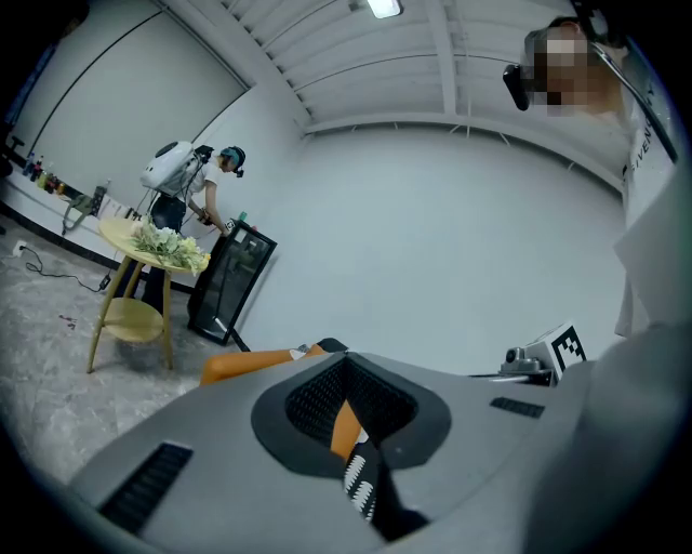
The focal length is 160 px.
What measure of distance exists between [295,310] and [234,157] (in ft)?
4.403

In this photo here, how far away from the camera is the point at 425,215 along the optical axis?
1005 millimetres

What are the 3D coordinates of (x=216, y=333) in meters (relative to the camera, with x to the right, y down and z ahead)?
(-1.159, 0.537, 1.182)

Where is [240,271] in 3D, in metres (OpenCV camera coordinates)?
(-0.896, -0.023, 1.236)

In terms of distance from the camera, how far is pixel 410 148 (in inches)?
49.27

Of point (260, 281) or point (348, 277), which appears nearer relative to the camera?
point (348, 277)

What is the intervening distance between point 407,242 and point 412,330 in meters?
0.537

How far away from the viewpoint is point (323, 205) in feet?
4.653

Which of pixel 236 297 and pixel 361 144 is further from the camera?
pixel 361 144

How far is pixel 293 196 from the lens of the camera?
5.492 feet

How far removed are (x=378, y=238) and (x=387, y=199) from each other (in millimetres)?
348

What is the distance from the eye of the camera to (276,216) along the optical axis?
5.485 ft

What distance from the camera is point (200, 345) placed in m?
1.019

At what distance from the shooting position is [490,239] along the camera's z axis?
2.592ft

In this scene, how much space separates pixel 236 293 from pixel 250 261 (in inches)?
12.07

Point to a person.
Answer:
[204,188]

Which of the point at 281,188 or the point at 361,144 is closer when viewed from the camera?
the point at 361,144

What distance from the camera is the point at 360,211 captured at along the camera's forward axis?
1.227 metres
